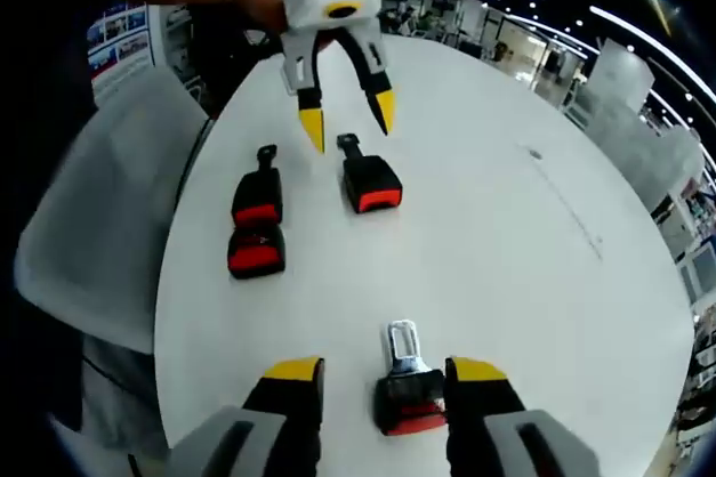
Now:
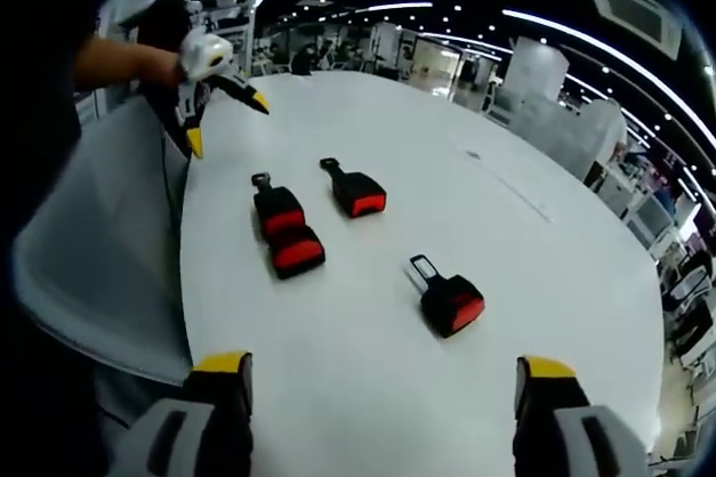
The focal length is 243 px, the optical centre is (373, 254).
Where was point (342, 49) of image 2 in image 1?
[424, 18]
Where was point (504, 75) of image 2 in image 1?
[588, 75]
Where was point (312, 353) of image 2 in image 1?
[241, 366]
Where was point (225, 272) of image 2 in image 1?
[197, 257]
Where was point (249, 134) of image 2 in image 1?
[282, 96]
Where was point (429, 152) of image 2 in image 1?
[481, 140]
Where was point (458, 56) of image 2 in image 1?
[544, 45]
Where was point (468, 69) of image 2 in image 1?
[554, 60]
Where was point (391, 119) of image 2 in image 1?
[449, 94]
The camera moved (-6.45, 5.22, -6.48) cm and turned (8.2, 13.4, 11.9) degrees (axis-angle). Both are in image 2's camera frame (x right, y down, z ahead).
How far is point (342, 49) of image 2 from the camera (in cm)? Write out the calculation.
In image 1: (424, 18)
Lens distortion: too large to triangulate
Depth by eye ≈ 396.1 cm
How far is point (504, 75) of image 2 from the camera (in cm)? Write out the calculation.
In image 1: (588, 75)
Lens distortion: too large to triangulate
Depth by eye ≈ 374.0 cm
